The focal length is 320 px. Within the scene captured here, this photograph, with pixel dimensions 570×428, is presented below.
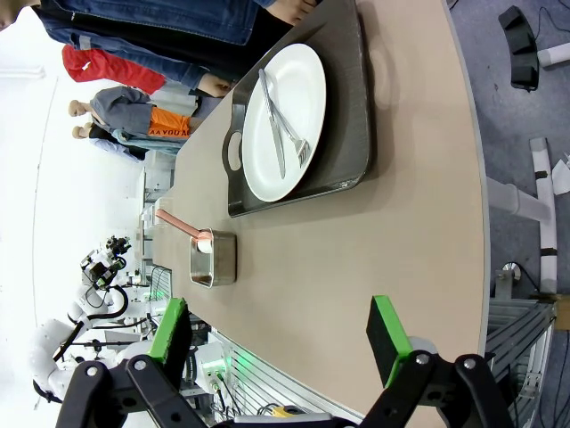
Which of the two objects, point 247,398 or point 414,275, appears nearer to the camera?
point 414,275

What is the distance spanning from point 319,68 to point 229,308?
0.519 metres

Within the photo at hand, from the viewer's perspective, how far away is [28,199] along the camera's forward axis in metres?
3.709

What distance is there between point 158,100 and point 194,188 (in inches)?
126.87

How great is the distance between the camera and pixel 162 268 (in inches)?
96.31

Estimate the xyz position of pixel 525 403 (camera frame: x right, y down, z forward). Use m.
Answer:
(0.706, 0.540, 0.643)

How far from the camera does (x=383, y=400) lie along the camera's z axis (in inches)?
3.32

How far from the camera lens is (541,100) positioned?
819mm

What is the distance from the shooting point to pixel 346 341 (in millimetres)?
369

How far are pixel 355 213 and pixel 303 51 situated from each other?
0.867ft

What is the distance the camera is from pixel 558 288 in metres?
0.756

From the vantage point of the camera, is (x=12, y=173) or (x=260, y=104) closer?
(x=260, y=104)

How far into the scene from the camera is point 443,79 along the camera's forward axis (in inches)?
10.58

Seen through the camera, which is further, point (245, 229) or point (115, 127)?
point (115, 127)

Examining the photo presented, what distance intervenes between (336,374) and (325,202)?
8.89 inches

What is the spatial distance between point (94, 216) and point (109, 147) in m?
1.544

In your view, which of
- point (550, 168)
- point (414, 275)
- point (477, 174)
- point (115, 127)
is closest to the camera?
point (477, 174)

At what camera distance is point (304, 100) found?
17.80 inches

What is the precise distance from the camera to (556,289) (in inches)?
29.71

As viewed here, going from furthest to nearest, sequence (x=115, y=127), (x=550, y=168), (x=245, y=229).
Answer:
(x=115, y=127)
(x=550, y=168)
(x=245, y=229)

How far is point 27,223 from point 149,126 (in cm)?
272.3

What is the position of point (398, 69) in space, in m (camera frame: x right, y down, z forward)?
(0.126, -0.169, 0.319)

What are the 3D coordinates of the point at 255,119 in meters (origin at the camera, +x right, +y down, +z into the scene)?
(-0.057, -0.187, 0.578)
